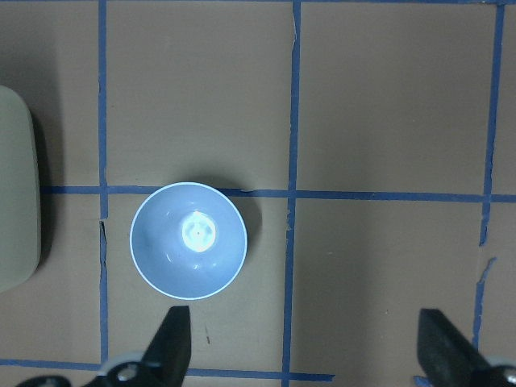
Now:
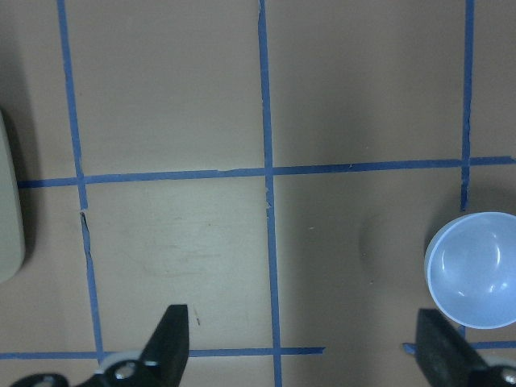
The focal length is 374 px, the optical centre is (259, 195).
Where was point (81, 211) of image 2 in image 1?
[101, 220]
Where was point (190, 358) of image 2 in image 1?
[195, 376]
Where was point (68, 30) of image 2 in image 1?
[105, 42]
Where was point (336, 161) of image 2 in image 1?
[359, 189]
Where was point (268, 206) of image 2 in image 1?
[289, 228]
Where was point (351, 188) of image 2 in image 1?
[371, 216]
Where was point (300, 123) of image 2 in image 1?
[325, 149]
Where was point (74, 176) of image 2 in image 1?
[97, 185]
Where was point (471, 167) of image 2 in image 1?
[492, 203]
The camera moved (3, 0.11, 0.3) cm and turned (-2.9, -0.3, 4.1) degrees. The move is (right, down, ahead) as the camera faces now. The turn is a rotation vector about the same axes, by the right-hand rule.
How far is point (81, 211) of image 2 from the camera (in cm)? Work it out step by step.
Same point in image 1: (101, 220)
Lens distortion: small
Without the rotation = (101, 220) rotated by (2.9, 0.3, -4.1) degrees = (105, 212)
Shift in x = 105 - 81 = 24 px
Pixels from centre = 105 - 259 = -154 px
Depth = (focal length · move right - pixels from centre · move ahead) / shift = (374 · 3 - (-154) · 0.3) / 24 = (1122 - (-46.2)) / 24 = 1168.2 / 24 = 48.7 cm
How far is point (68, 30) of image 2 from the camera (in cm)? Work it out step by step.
Same point in image 1: (105, 42)
Lens distortion: small
Without the rotation = (105, 42) rotated by (2.9, 0.3, -4.1) degrees = (93, 31)
Shift in x = 93 - 68 = 25 px
Pixels from centre = 93 - 259 = -166 px
Depth = (focal length · move right - pixels from centre · move ahead) / shift = (374 · 3 - (-166) · 0.3) / 25 = (1122 - (-49.8)) / 25 = 1171.8 / 25 = 46.9 cm
